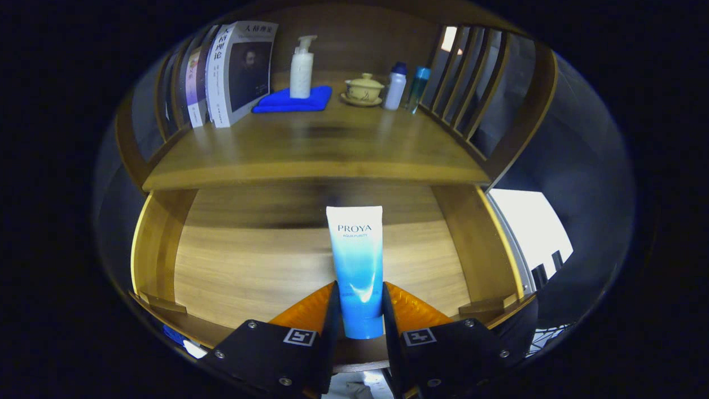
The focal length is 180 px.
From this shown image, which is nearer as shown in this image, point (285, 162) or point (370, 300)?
point (370, 300)

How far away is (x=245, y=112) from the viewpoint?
265mm

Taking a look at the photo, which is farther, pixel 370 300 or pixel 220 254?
pixel 220 254

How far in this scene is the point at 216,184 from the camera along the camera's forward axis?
0.17 m

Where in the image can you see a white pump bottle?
(301, 67)

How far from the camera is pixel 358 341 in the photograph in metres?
0.17

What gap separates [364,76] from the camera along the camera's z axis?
0.29 meters

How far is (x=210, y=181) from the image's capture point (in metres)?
0.16

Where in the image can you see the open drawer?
(157, 245)

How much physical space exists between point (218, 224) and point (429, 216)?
364mm

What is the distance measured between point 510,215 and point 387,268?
1.386 feet

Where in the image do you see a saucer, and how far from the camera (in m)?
(361, 103), 0.319 m

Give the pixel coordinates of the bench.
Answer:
(310, 149)

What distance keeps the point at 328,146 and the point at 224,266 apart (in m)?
0.25

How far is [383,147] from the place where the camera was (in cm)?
23.6

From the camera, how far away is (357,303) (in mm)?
110

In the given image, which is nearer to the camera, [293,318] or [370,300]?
[293,318]

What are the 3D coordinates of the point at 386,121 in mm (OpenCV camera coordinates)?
(56, -161, 303)

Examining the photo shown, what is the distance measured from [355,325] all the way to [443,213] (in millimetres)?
273

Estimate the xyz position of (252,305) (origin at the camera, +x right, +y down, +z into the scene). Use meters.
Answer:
(-0.141, 0.162, 0.182)

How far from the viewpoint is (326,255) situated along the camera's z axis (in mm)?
244

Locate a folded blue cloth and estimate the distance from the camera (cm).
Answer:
(293,102), 28.3 cm
